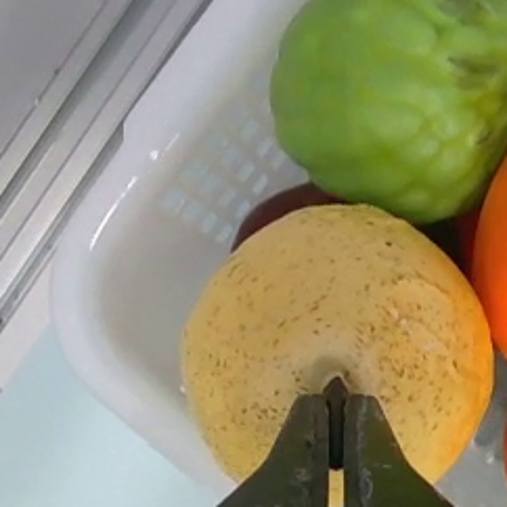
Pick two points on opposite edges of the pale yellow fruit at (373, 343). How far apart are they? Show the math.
Physical size ≈ 6.4 cm
Endpoints: (183, 340), (491, 346)
Size in pixels = sqrt((491 - 183)^2 + (346 - 340)^2) = 308 px
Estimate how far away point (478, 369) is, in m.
0.170
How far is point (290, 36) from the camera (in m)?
0.213
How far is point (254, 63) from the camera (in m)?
0.230
